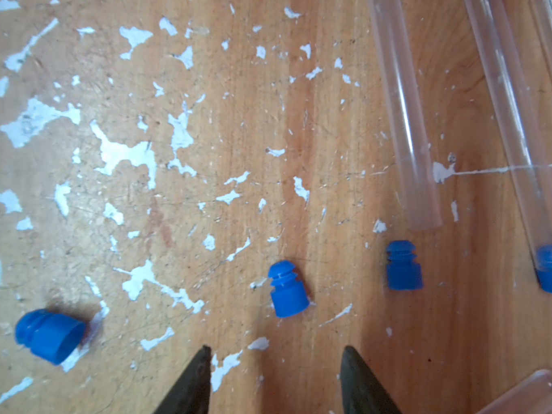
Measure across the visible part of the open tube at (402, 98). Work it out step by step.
Real size ≈ 1.9 cm
Edges: (385, 101), (419, 96)
Size in the image = sqrt((419 - 385)^2 + (101 - 96)^2) = 34 px
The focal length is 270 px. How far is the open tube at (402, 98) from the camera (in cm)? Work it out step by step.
Depth = focal length * real size / size in the image = 270 * 1.9 / 34 = 15.1 cm
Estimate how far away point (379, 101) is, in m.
0.140
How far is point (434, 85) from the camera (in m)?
0.144
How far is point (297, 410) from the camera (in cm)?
13.3
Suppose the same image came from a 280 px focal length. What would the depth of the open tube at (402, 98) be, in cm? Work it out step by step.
Depth = focal length * real size / size in the image = 280 * 1.9 / 34 = 15.6 cm
